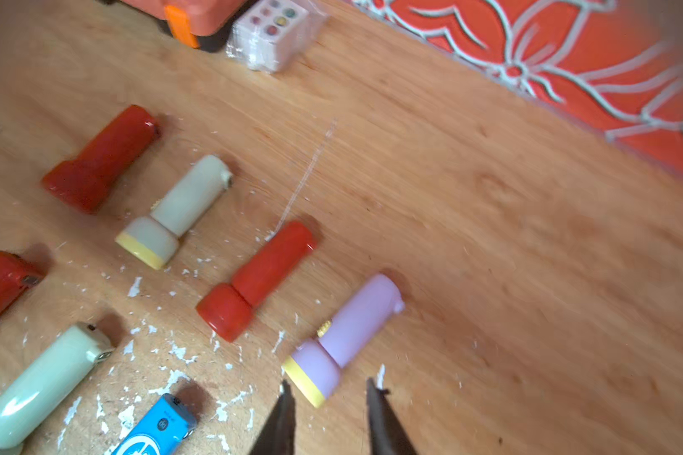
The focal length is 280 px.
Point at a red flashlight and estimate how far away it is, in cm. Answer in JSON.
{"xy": [79, 181], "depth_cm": 27.8}
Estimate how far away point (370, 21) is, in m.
0.441
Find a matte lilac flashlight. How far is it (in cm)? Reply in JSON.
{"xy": [323, 355], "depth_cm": 23.9}
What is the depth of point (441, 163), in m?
0.359
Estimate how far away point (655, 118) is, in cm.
37.2
